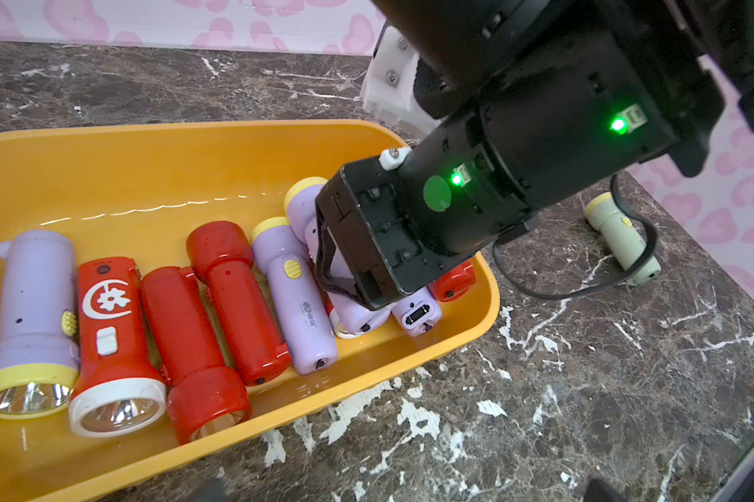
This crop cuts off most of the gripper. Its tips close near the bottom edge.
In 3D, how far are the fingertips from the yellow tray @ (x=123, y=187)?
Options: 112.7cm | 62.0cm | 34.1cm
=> 34.1cm
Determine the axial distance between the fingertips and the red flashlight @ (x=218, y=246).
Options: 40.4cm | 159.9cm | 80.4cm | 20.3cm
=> 20.3cm
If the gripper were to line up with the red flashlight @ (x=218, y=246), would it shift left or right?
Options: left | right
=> left
